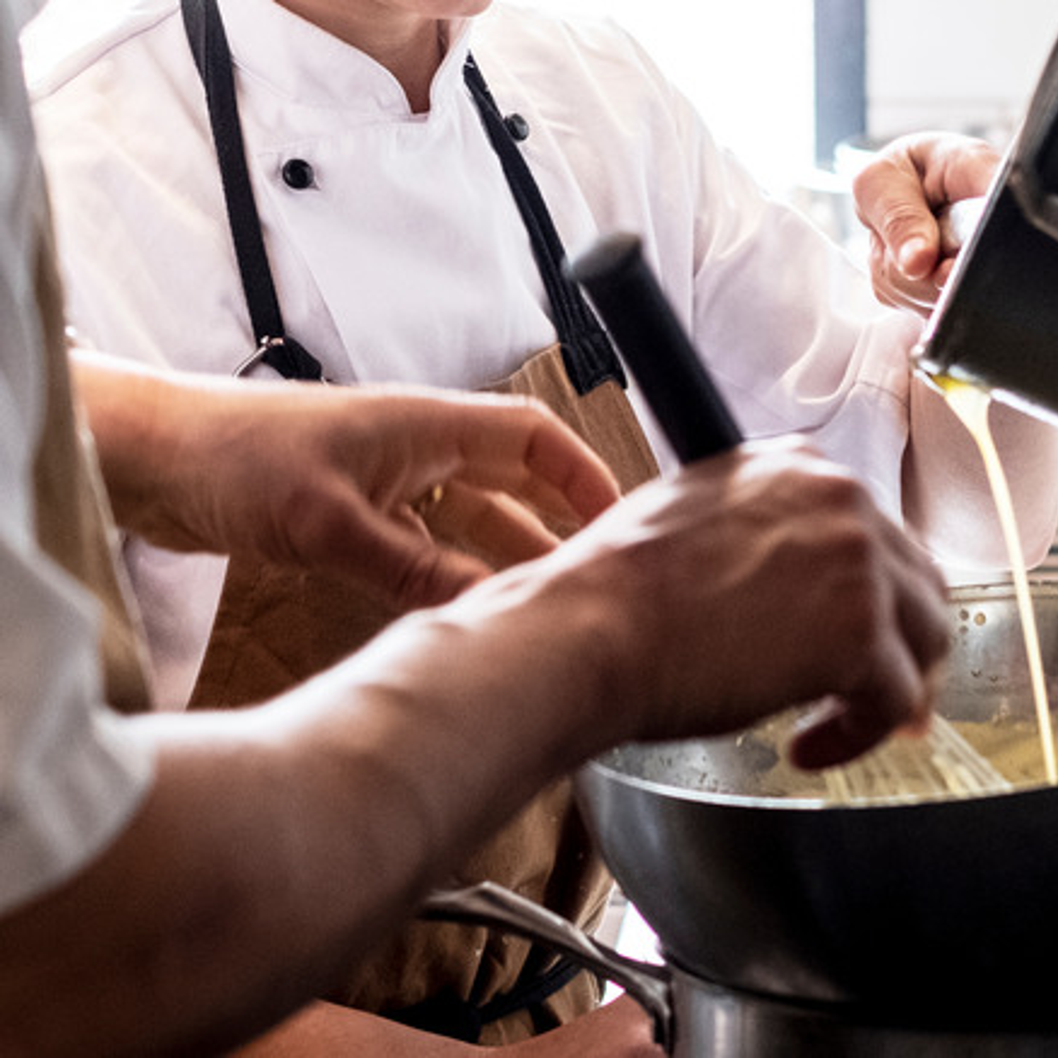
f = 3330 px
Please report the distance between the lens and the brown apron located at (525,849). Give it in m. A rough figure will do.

1.7

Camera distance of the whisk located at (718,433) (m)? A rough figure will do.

1.2

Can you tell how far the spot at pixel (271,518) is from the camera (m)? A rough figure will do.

1.4

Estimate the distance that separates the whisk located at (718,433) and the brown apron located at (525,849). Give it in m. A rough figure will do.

0.5

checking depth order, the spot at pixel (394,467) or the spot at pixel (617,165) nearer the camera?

spot at pixel (394,467)

